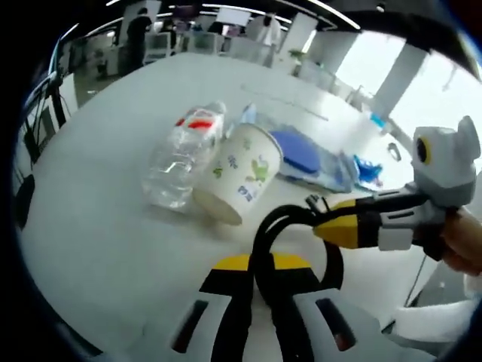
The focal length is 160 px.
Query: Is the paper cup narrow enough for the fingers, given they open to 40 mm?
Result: No
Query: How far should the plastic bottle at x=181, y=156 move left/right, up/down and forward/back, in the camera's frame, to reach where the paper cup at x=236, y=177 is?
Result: 52 mm to the right, 20 mm down, 7 mm back
